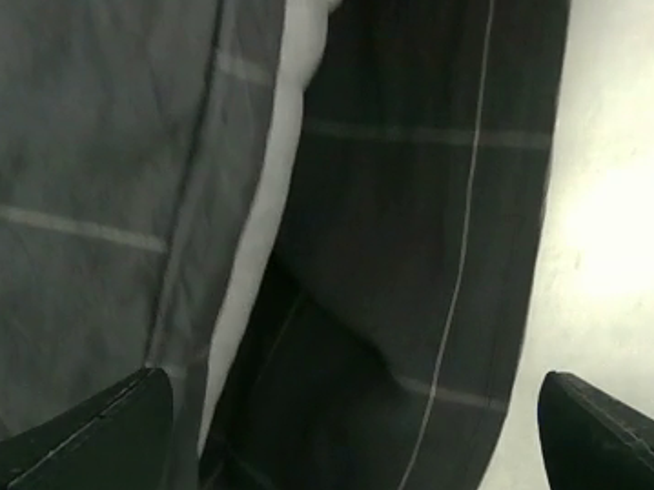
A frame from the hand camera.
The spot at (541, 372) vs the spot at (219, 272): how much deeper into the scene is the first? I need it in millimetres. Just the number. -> 46
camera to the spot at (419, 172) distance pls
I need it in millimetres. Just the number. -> 277
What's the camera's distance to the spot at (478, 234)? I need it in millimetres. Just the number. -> 260
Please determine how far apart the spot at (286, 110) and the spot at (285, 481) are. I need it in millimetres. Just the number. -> 184
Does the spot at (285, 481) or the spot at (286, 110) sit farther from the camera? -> spot at (285, 481)
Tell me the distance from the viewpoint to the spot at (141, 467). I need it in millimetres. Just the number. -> 129
